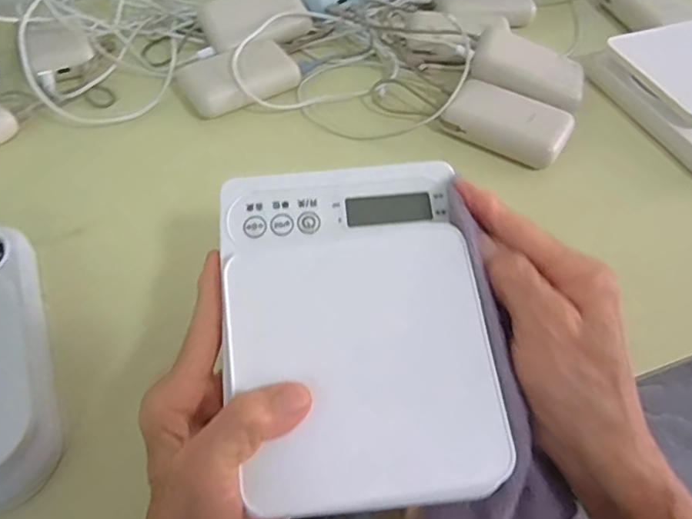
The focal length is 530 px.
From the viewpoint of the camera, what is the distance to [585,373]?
239 millimetres

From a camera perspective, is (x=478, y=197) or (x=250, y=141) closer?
(x=478, y=197)

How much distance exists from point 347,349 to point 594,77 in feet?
1.329

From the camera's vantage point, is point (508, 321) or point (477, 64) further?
point (477, 64)

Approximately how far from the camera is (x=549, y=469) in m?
0.271

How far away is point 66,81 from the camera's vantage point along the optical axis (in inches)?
19.26

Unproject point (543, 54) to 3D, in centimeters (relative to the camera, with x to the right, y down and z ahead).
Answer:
(18.1, -18.9, 48.8)

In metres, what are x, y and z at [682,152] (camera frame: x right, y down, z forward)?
(0.282, -0.090, 0.452)

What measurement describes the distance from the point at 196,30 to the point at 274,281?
1.235 ft

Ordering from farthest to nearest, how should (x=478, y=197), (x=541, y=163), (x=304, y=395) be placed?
(x=541, y=163)
(x=478, y=197)
(x=304, y=395)

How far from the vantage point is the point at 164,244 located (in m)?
0.394

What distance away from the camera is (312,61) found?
53.4 centimetres

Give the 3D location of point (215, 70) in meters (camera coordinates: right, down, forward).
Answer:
(-0.119, -0.172, 0.471)

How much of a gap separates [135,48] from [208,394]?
0.413 metres

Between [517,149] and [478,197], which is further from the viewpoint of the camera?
[517,149]

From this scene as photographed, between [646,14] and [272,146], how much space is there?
43.4 centimetres

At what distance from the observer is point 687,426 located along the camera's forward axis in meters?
1.085

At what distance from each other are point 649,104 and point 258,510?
0.458 m

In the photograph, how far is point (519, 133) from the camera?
0.438 meters

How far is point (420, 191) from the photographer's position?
11.75 inches

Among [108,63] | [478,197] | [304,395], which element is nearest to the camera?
[304,395]

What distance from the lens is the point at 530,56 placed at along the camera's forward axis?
0.482 meters

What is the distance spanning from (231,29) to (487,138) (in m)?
0.274
